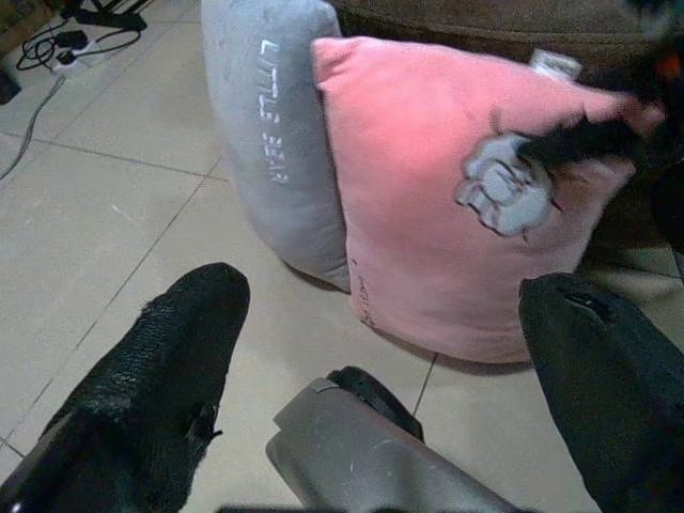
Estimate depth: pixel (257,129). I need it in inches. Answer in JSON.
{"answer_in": 18.2}

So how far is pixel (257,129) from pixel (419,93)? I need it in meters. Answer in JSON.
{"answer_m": 0.194}

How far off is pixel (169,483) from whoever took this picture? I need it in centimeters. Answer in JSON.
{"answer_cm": 6.7}

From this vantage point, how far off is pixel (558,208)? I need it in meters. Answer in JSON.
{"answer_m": 0.339}

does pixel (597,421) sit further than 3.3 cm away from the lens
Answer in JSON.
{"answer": true}

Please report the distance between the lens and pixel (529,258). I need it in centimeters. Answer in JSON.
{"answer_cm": 37.6}

